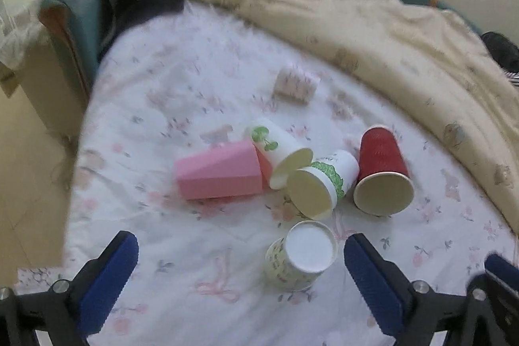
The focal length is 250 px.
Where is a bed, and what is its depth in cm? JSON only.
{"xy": [168, 307], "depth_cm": 22.1}
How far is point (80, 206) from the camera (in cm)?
26.8
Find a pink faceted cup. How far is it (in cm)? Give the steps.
Position in the image: (219, 172)
Opposite edges: (176, 181), (259, 165)
Size in the image = √((259 - 176)² + (181 - 165)²) = 85 px
True size ≈ 9.7 cm
Depth = focal length × true size / size in the image = 250 × 9.7 / 85 = 28.5 cm
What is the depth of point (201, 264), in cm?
25.9
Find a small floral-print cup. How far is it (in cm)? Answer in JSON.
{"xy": [295, 85], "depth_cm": 41.0}
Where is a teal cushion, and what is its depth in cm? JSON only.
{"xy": [80, 13], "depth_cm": 33.2}
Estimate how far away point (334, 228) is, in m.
0.30
